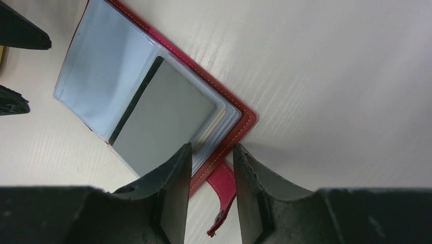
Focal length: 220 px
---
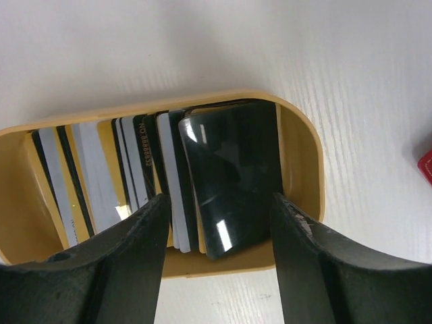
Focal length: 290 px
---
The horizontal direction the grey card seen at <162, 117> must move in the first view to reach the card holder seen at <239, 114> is right.
